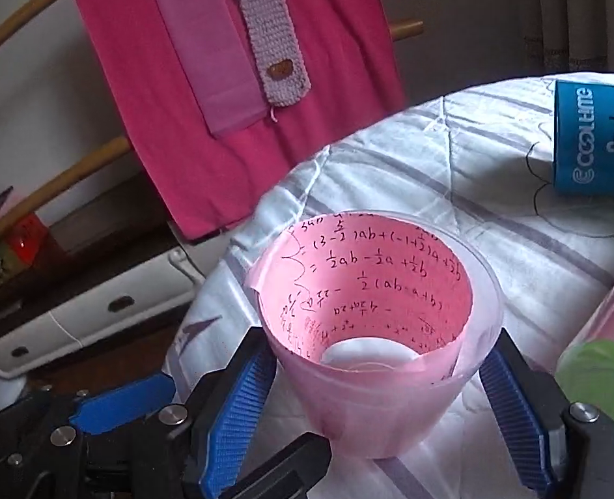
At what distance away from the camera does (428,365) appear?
3.56 inches

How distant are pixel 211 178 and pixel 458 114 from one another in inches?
30.87

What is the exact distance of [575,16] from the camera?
2.381 ft

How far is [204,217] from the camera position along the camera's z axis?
3.410ft

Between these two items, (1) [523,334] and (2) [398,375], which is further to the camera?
(1) [523,334]

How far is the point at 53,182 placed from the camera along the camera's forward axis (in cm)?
91.4

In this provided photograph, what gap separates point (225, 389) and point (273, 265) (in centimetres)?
4.4

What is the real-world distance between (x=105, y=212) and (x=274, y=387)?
1.29 metres

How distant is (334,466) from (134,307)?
1.23 meters

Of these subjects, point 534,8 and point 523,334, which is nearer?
point 523,334

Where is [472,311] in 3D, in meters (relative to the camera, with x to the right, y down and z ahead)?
(0.044, 0.017, 0.100)

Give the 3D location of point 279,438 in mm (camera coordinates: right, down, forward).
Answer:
(-14, 80, 158)

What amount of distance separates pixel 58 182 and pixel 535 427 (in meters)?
1.13

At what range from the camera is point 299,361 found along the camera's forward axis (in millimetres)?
97

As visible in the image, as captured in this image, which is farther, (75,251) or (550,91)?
(75,251)

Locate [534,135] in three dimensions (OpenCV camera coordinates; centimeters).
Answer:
(15.8, -8.1, 24.2)

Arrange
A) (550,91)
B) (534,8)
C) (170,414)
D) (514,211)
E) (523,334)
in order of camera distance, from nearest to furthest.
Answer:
(170,414), (523,334), (514,211), (550,91), (534,8)

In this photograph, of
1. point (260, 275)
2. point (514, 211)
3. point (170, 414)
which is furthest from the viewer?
point (514, 211)

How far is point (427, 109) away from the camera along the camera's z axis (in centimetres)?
31.7

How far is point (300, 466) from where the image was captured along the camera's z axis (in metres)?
0.12

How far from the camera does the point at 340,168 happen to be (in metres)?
0.29

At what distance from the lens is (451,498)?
0.12m

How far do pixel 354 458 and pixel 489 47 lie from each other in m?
1.35
